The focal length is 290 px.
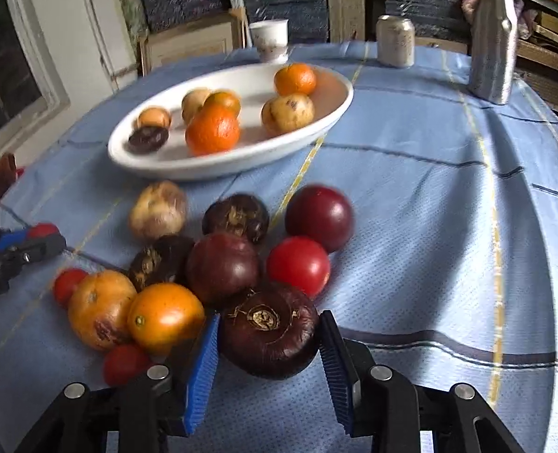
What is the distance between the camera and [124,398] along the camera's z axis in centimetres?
5.7

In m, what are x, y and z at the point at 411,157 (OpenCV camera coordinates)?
(0.112, -0.060, 0.221)

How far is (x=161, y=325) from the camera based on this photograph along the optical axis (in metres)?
0.108

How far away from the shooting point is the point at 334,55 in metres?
0.477

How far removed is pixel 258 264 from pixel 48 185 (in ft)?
1.191

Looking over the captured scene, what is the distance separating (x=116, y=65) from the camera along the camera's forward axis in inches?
48.47

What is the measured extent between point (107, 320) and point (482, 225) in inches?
8.86

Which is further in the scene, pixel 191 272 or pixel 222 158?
pixel 222 158

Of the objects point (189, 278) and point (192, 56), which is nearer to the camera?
point (189, 278)

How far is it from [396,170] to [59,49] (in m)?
1.563

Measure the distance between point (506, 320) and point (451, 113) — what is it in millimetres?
258

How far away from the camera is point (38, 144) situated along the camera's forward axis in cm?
94.0

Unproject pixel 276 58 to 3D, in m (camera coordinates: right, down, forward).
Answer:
(-0.002, -0.314, 0.474)

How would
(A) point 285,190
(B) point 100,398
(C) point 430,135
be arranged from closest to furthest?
(B) point 100,398
(A) point 285,190
(C) point 430,135

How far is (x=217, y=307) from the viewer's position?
13.2 cm

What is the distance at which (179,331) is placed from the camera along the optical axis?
110mm

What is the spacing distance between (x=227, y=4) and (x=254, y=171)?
144.5cm

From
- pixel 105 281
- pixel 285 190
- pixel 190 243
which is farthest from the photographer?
pixel 285 190

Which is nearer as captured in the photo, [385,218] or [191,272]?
[191,272]

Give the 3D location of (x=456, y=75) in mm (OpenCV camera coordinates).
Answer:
(309, -269, 382)

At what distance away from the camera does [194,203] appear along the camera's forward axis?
214 millimetres

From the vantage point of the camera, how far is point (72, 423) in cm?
4.5

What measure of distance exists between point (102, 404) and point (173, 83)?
58.3 centimetres
